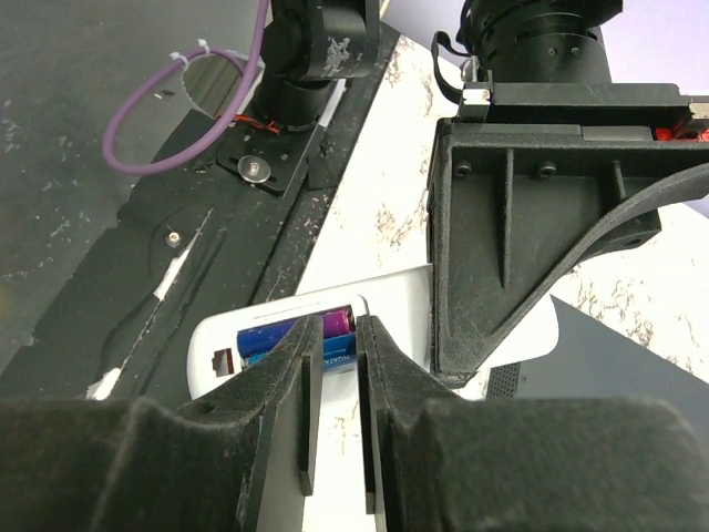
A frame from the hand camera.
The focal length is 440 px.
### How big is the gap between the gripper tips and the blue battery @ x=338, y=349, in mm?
Close to 11 millimetres.

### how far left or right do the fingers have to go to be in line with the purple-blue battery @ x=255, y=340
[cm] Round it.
Maybe 3 centimetres left.

